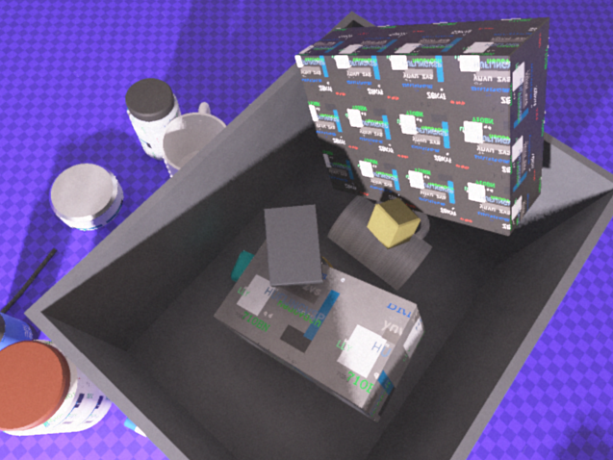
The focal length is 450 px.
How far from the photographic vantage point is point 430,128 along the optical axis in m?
0.365

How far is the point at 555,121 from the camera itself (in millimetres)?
701

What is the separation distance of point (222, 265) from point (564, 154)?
0.385 metres

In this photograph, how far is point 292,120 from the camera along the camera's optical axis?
48.8cm

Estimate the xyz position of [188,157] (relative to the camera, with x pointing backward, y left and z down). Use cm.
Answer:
(-62.2, 16.6, -10.2)

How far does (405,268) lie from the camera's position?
52.2 cm

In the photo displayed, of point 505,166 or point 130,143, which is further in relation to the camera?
point 130,143

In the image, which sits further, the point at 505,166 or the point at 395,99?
the point at 395,99

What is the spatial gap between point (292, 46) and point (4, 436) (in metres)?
0.649

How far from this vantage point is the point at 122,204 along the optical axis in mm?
591

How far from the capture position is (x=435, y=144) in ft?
1.222

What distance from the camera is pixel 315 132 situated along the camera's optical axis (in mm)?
579

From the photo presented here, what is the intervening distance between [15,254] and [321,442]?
17.30 inches

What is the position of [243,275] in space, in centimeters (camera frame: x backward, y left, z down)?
(-44.9, 6.3, 4.6)

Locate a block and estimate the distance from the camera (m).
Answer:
(393, 223), 0.416 m

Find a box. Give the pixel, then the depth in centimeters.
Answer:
[293, 245], 39.0 centimeters

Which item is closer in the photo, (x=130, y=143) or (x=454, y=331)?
(x=454, y=331)

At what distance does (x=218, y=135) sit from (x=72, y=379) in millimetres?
255

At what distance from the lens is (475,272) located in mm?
593
